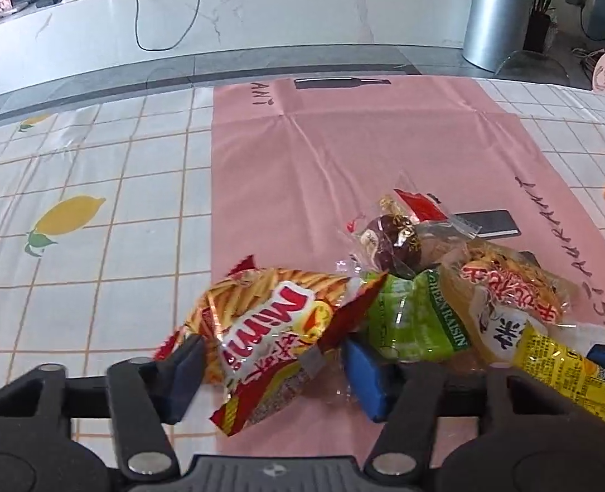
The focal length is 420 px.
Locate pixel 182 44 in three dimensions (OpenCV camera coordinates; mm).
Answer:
(-436, -752, 1371)

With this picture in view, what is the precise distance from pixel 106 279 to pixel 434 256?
0.186m

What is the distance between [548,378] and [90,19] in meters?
1.626

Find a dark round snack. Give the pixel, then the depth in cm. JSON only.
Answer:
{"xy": [389, 239], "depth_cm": 21.8}

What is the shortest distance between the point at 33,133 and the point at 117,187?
15.8 centimetres

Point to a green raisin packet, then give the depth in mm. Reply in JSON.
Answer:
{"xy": [417, 317], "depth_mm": 173}

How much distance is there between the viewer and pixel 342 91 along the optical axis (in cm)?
38.4

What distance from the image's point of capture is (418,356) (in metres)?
0.168

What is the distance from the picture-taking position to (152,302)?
0.220 metres

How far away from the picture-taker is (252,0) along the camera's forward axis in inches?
51.37

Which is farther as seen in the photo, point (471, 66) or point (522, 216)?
point (471, 66)

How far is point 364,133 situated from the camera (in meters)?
0.335

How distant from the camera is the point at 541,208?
28.4 centimetres

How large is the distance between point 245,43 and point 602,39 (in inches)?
84.64

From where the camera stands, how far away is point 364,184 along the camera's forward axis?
0.955ft

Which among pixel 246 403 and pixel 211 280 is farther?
pixel 211 280

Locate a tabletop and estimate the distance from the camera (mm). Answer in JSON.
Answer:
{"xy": [49, 160], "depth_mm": 307}

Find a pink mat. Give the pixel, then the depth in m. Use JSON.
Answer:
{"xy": [356, 138], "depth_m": 0.328}

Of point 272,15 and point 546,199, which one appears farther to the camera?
point 272,15

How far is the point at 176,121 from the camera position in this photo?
0.345 meters

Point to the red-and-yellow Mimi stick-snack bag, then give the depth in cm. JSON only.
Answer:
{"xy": [272, 322], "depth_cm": 14.8}

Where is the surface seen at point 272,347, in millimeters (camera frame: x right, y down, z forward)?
(-10, 35, 141)

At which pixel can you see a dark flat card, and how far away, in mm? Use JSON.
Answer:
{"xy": [489, 223], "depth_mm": 270}
